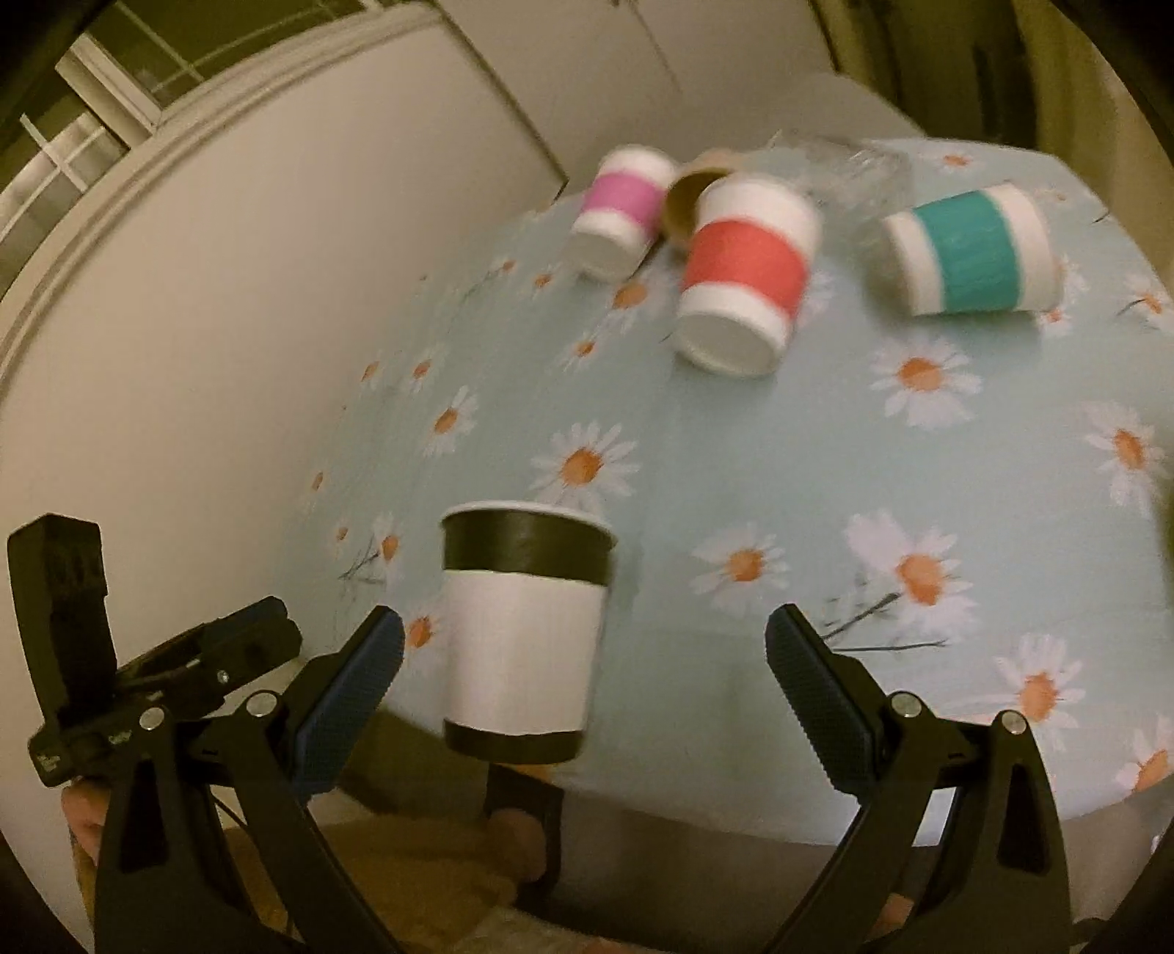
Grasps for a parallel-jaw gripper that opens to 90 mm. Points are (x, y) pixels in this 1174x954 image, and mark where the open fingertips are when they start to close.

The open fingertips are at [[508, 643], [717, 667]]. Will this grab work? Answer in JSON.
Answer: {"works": false, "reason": "finger_hits_object"}

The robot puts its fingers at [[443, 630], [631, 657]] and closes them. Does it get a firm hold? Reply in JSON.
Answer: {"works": true}

